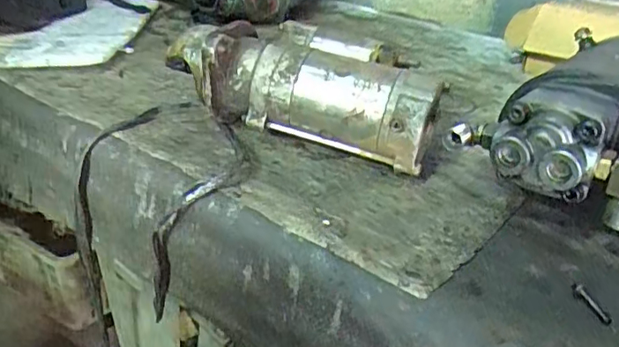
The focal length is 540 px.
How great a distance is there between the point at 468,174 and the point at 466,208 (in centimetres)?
6.1

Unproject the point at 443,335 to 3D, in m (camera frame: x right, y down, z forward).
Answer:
(0.078, 0.095, 0.314)

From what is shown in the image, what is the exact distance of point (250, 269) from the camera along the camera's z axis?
394mm

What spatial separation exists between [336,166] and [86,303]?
546mm

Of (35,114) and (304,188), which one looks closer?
(304,188)

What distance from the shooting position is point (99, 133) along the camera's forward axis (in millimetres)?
503

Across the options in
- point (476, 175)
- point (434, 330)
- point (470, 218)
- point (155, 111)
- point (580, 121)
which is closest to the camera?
point (434, 330)

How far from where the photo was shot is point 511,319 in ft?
1.047

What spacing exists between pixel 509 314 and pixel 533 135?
12.8 cm

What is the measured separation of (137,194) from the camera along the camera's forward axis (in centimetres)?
46.0

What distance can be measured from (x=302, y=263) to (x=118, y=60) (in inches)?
17.44

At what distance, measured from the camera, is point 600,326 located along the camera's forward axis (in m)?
0.321

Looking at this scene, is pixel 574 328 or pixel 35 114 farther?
pixel 35 114

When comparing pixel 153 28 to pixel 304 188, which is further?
pixel 153 28

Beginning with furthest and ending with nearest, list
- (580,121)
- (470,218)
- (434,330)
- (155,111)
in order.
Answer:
(155,111) → (470,218) → (580,121) → (434,330)

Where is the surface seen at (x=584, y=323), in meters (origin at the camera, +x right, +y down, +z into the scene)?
(0.165, 0.090, 0.322)

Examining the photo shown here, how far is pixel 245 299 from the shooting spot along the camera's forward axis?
1.337 feet

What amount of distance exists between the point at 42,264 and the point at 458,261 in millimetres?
644

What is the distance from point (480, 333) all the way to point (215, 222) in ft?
0.676

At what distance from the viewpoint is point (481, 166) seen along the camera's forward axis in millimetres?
496

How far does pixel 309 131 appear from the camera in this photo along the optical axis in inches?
18.75

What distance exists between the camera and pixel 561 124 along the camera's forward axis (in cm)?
36.7

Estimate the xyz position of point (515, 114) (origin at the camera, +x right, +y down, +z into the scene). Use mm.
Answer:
(147, -42, 384)
